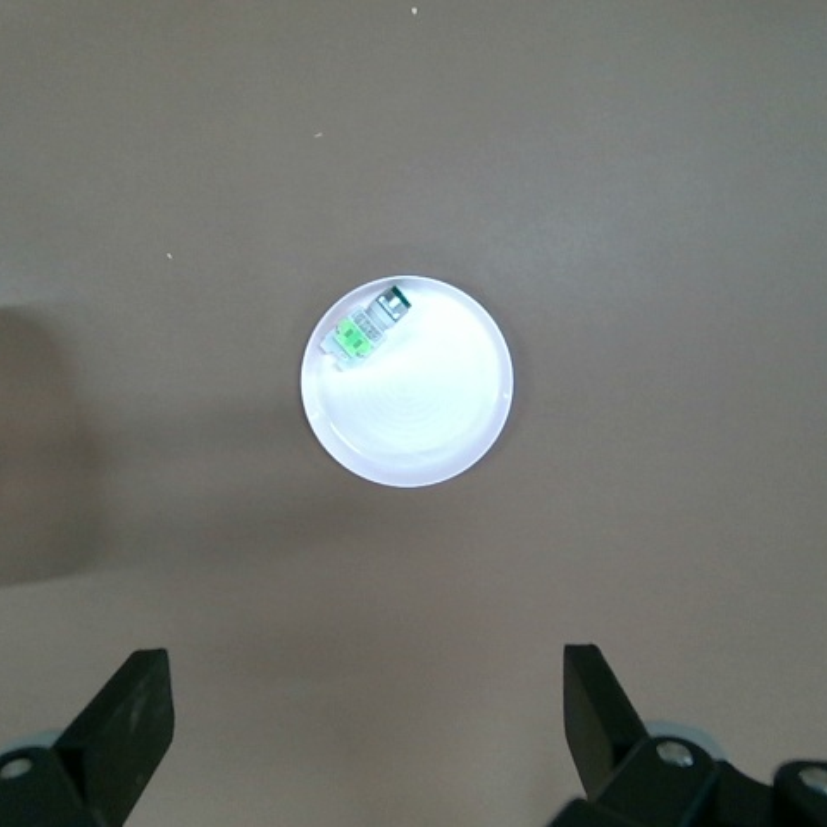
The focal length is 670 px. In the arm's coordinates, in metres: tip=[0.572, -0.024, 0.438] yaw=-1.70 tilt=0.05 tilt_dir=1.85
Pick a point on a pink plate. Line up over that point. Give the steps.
Pink plate: at (428, 424)
Where the gripper would land: (418, 416)
Offset right in the picture ≈ 0.009 m
Offset up in the picture ≈ -0.008 m
Picture right, in the arm's axes = (cos(yaw), sin(yaw)) = (cos(-1.70), sin(-1.70)) = (-0.129, -0.992)
Picture up, in the arm's axes = (-sin(yaw), cos(yaw)) = (0.992, -0.129)
Move = offset right × picture right + offset up × picture up = 0.009 × (-0.129, -0.992) + (-0.008) × (0.992, -0.129) = (-0.009, -0.008) m
Target = tip + move = (0.572, -0.024) + (-0.009, -0.008) = (0.563, -0.032) m
Length of the move = √((-0.009)² + (-0.008)²) = 0.012 m
Lined up before the move (within 0.02 m)? 0.012 < 0.02, so yes
